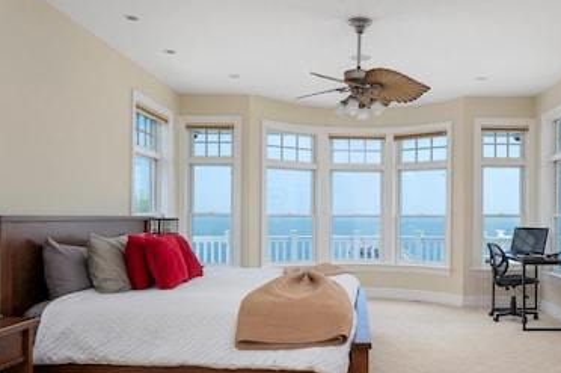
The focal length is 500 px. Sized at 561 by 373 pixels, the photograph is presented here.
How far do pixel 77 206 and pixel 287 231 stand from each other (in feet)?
10.6

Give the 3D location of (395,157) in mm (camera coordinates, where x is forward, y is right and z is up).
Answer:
(7208, 1702, 418)

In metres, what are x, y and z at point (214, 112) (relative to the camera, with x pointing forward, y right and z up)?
(6.87, -0.82, 0.96)

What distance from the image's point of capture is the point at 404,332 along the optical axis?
4999 millimetres

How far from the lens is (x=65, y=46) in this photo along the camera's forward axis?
4.43m

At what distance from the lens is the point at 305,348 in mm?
3094

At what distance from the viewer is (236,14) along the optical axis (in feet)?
13.8

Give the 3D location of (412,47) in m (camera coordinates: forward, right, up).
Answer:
(4.72, 1.27, 1.32)

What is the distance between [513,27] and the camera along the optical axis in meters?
4.08

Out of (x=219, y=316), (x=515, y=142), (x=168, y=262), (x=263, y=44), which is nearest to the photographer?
(x=219, y=316)

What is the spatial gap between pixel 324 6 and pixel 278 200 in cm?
364

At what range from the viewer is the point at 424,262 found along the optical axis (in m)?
6.94

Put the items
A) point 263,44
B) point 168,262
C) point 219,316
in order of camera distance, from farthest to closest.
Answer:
point 263,44, point 168,262, point 219,316

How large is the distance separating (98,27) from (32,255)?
6.82 ft

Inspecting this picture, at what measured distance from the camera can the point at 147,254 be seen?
12.8 feet

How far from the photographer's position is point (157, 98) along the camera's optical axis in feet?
20.5

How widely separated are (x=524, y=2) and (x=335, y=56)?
196 centimetres

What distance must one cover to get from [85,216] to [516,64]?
172 inches

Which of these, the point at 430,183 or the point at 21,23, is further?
the point at 430,183

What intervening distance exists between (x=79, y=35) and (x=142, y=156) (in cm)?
168

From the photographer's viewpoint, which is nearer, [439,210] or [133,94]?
[133,94]

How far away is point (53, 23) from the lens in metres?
4.27
